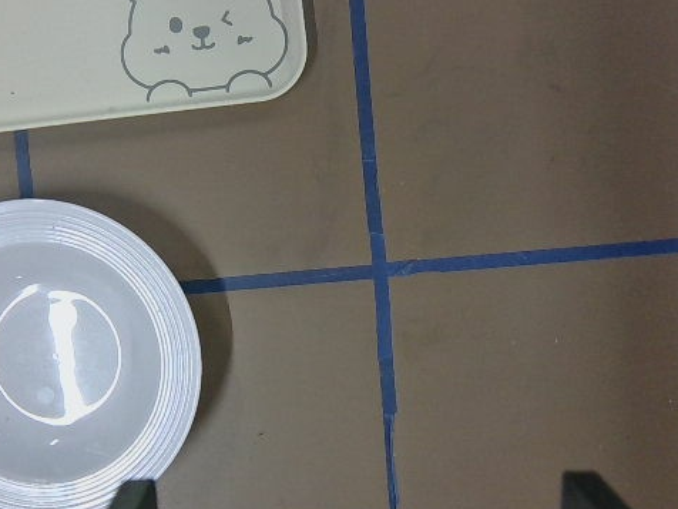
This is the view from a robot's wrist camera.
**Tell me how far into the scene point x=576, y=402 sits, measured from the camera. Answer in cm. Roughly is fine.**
It's roughly 48 centimeters from the lens.

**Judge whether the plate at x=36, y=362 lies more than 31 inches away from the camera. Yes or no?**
no

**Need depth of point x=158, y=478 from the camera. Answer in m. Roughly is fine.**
Around 0.48 meters.

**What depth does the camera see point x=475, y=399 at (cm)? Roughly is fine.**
I'd estimate 48 centimeters.

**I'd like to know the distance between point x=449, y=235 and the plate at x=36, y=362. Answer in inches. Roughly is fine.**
Somewhere around 12 inches.

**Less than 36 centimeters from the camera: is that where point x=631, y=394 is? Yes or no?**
no

